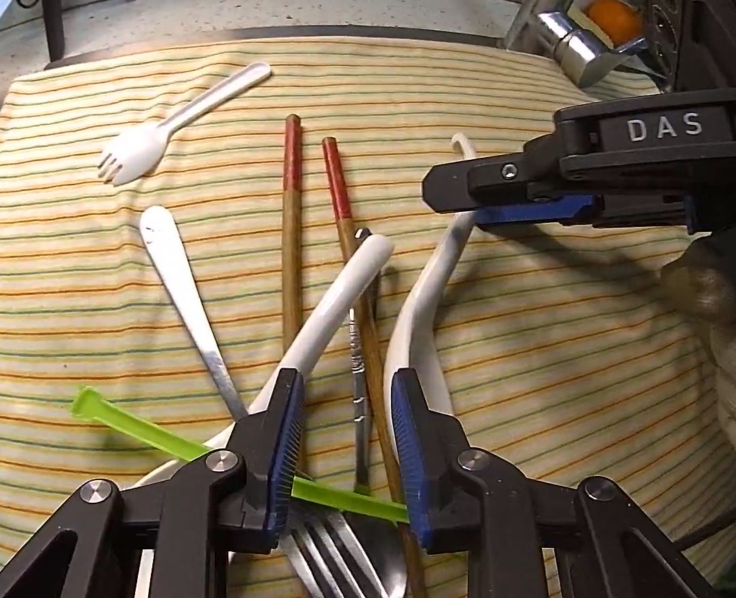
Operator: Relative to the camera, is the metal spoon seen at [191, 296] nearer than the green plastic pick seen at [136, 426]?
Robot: Nope
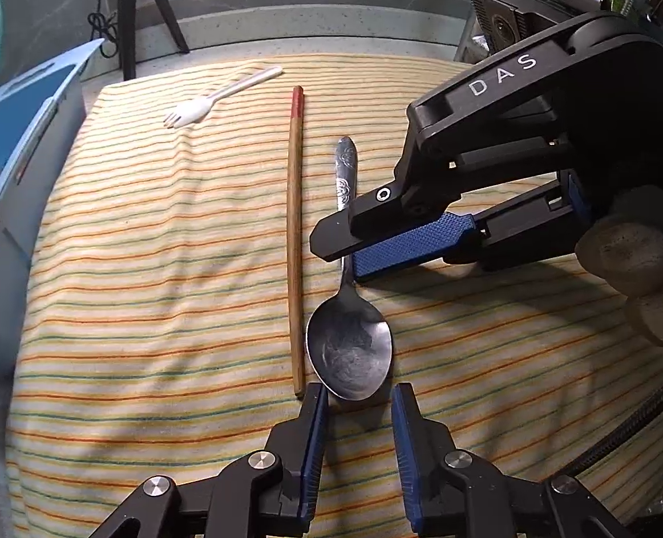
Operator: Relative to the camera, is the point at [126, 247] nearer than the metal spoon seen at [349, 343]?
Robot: Nope
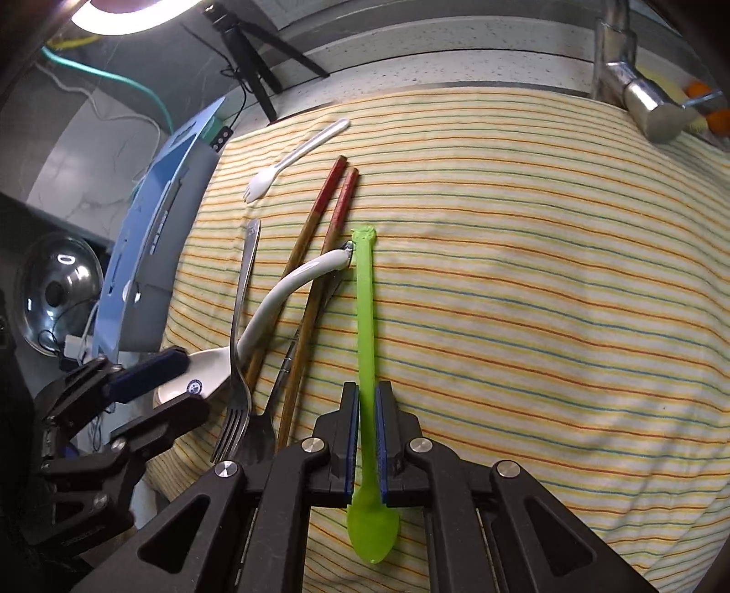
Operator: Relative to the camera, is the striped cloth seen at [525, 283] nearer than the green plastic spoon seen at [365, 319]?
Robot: Yep
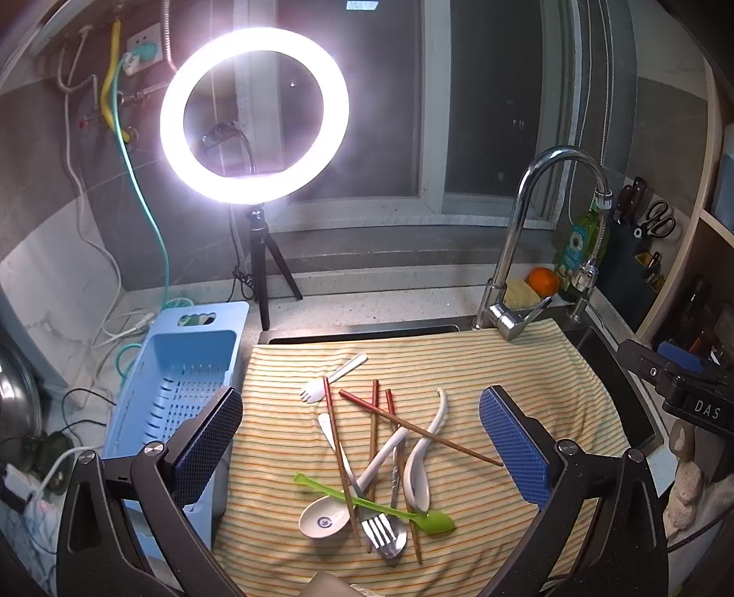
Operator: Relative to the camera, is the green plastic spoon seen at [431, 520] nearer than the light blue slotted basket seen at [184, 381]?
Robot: Yep
